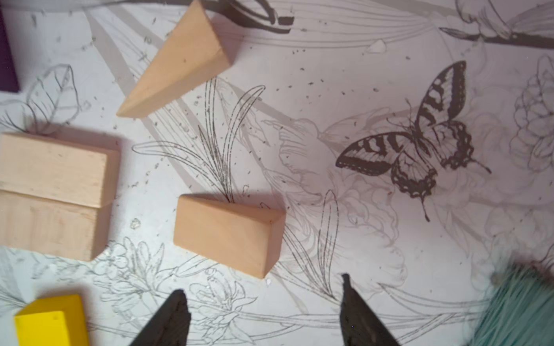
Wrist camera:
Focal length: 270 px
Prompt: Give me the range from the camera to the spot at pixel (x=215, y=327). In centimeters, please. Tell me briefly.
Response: Maybe 17.3 cm.

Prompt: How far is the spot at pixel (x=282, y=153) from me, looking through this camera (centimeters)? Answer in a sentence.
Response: That's 16.0 cm.

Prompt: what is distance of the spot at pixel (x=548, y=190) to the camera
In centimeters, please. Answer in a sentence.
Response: I'd estimate 17.4 cm.

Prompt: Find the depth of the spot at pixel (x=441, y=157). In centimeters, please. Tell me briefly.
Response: Roughly 16.6 cm.

